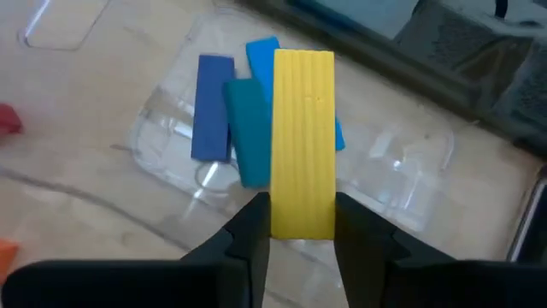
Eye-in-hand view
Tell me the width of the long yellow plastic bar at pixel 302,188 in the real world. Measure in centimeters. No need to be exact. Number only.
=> 2
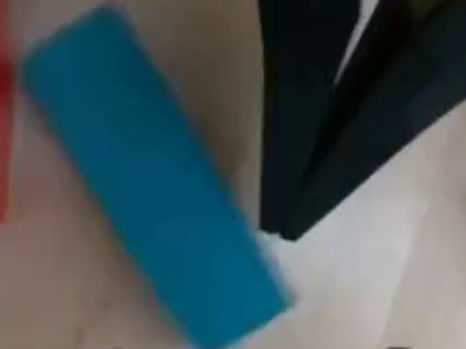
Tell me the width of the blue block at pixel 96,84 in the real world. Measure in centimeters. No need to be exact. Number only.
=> 2
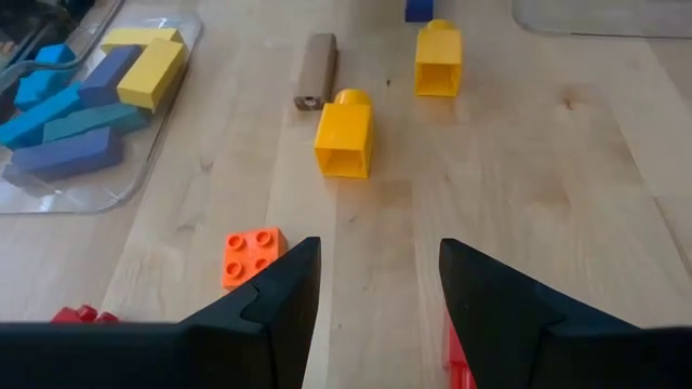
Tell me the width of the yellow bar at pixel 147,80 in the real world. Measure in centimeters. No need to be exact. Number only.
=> 3
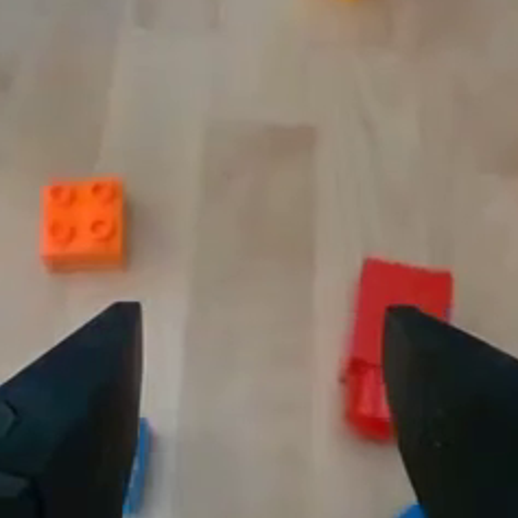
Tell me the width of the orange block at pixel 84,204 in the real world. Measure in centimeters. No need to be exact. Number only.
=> 3
